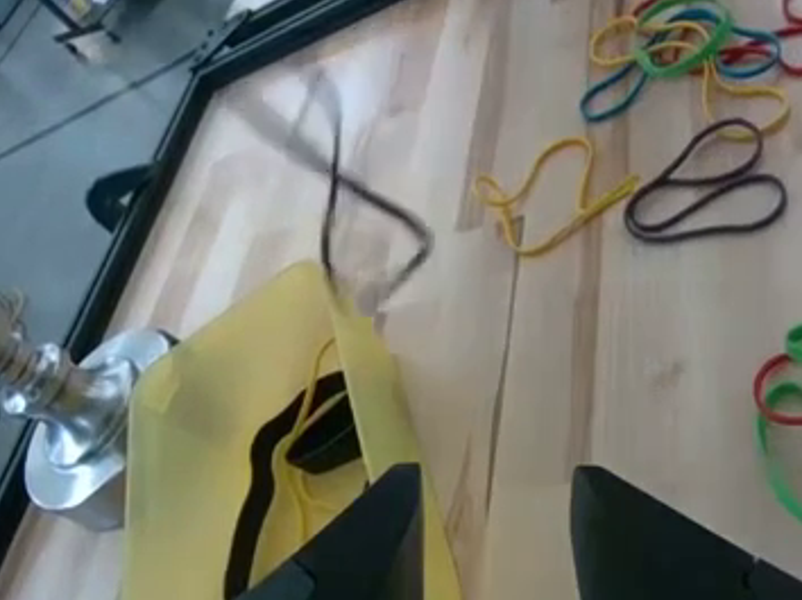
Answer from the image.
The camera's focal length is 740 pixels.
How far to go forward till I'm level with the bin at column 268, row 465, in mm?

242 millimeters more.

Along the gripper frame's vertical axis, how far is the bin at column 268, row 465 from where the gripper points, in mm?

The gripper should go 120 millimeters down.

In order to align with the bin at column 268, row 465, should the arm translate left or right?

The answer is left.

